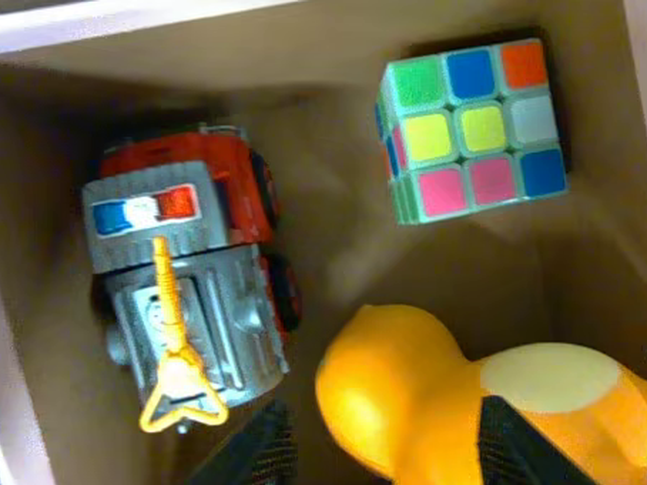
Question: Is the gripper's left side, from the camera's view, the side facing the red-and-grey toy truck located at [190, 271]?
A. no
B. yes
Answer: B

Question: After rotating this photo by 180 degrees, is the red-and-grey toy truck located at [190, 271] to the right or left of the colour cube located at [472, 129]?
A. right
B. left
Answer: A

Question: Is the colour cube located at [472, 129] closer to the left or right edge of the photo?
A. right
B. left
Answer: A

